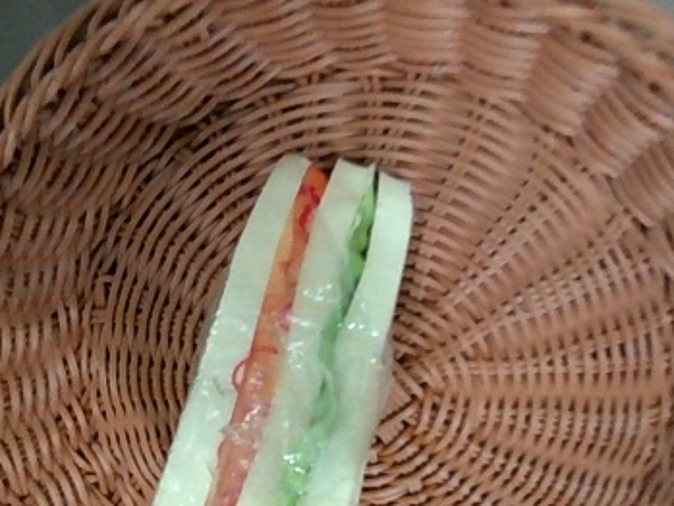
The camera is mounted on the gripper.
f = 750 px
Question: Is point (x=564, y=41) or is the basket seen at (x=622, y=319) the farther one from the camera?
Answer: basket seen at (x=622, y=319)

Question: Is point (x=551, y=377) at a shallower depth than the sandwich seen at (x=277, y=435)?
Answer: No.

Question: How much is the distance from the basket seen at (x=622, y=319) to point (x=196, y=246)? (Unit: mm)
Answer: 151

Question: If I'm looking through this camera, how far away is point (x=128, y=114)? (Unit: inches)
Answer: 9.8

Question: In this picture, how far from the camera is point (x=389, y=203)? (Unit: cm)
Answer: 23.9

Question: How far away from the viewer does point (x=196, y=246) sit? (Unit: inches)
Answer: 10.7

